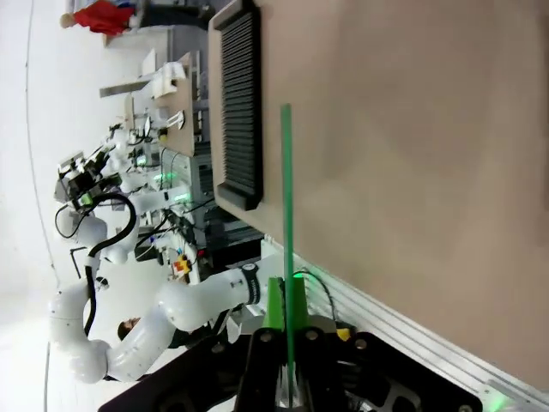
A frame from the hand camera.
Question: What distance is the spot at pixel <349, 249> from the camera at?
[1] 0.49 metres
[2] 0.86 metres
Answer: [1]

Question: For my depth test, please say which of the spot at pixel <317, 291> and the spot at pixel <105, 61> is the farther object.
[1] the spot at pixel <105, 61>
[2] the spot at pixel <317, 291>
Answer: [1]

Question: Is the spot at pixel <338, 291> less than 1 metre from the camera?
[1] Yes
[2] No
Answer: [1]

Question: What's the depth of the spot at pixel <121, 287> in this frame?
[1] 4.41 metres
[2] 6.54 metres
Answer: [1]

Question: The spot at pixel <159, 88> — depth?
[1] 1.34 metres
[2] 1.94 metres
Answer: [2]

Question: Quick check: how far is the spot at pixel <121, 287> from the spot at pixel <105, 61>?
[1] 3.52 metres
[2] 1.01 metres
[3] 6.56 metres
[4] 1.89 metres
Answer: [1]

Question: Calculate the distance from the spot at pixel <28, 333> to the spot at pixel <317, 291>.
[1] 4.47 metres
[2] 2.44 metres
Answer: [1]

